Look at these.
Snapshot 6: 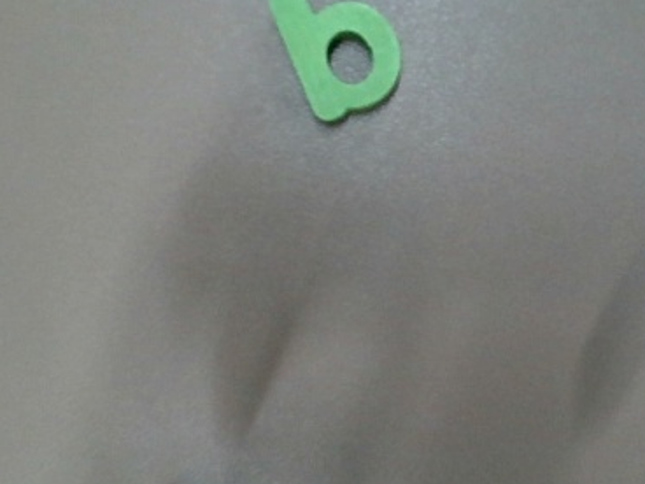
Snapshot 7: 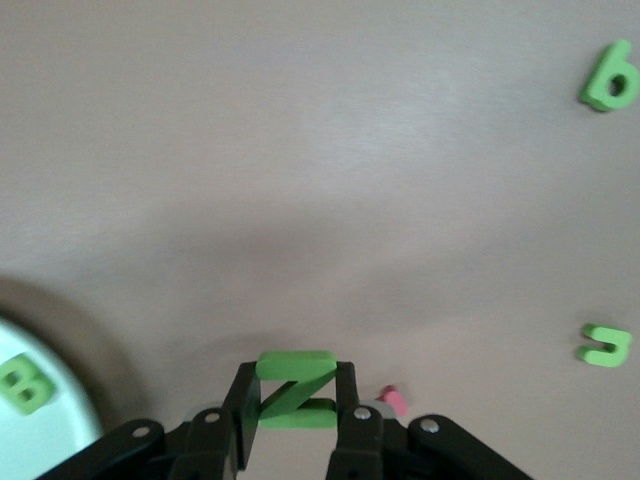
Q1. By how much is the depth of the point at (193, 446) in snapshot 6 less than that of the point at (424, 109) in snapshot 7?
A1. 0.031 metres.

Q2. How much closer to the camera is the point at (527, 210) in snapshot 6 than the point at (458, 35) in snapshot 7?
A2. 0.041 metres.

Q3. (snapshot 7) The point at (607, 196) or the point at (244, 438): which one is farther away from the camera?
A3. The point at (607, 196).

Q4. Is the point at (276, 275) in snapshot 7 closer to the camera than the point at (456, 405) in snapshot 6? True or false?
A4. False.

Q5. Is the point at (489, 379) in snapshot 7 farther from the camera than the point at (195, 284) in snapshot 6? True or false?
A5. True.

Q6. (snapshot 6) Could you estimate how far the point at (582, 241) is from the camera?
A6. 0.161 metres.

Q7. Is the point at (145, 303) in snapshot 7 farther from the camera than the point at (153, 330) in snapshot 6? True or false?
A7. True.

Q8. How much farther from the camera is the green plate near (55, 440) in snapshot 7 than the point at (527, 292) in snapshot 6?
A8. 0.058 metres.

